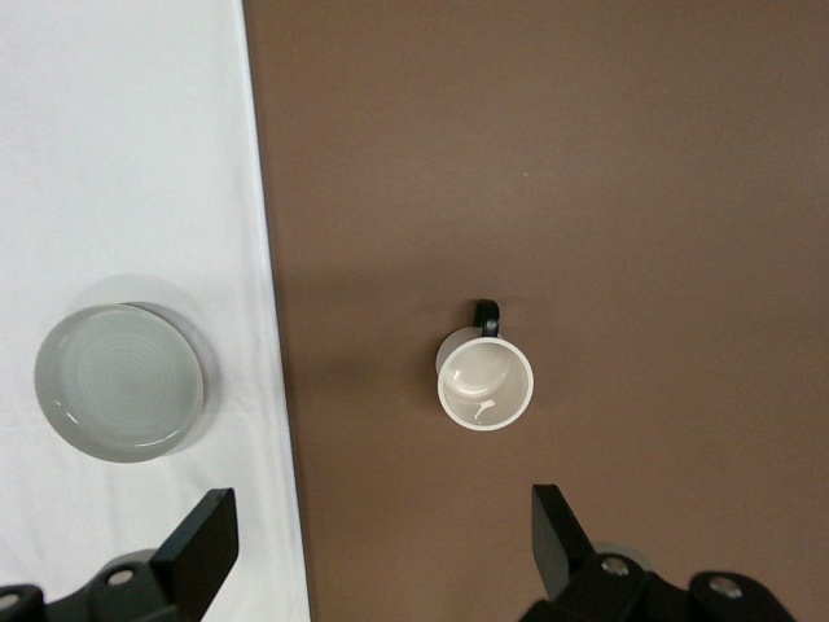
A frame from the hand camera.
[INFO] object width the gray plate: 18 cm.
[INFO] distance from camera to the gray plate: 57 cm.
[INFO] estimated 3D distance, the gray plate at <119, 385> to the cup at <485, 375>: 42 cm.
